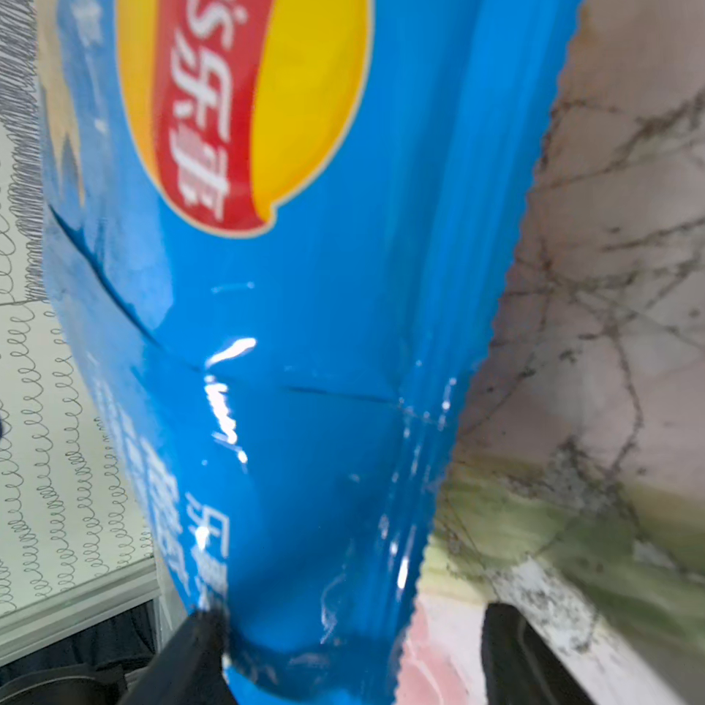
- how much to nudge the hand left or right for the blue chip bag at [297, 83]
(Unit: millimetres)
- left by 6 millimeters
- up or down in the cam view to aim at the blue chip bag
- up
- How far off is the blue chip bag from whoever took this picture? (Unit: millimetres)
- approx. 53 millimeters
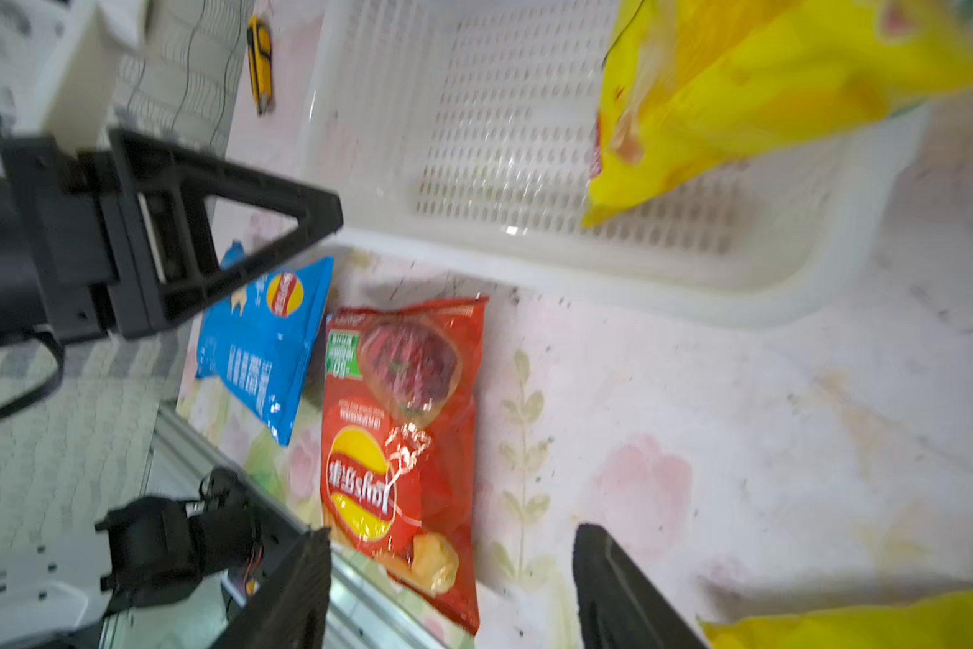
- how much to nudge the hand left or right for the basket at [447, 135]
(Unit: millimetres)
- left by 4 millimeters
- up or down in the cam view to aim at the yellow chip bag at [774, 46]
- up
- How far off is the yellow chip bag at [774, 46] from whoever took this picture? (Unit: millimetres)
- approx. 120 millimeters
